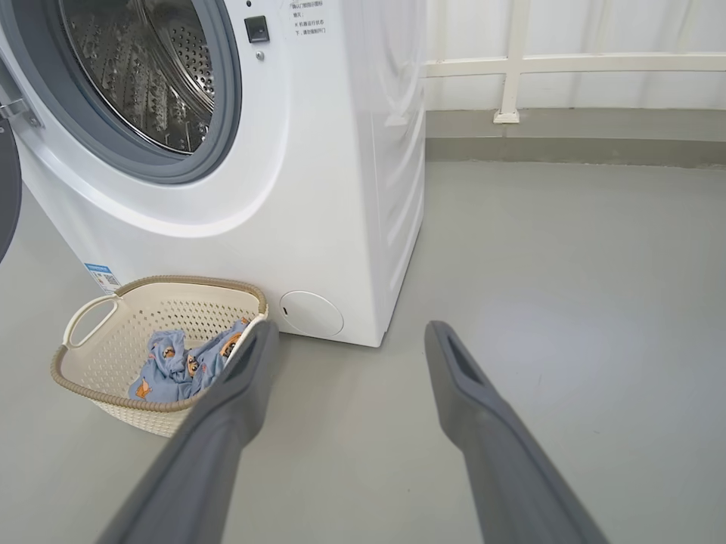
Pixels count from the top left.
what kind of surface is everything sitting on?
A smooth, plain grey floor.
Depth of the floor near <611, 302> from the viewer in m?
It's about 0.65 metres away.
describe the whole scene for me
A white front-loader washer stands at the upper left with its door swung open and a metal drum visible inside. A cream basket with a tan rim sits in front of it, with a bluish patterned cloth inside. Two grey gripper fingers reach in from the bottom, the floor on the right is clear, and there's a white railing along the back.
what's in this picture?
A white front-loading washing machine with its door open, a cream basket holding a blue patterned cloth in front of it, and two grey gripper fingers in the foreground.
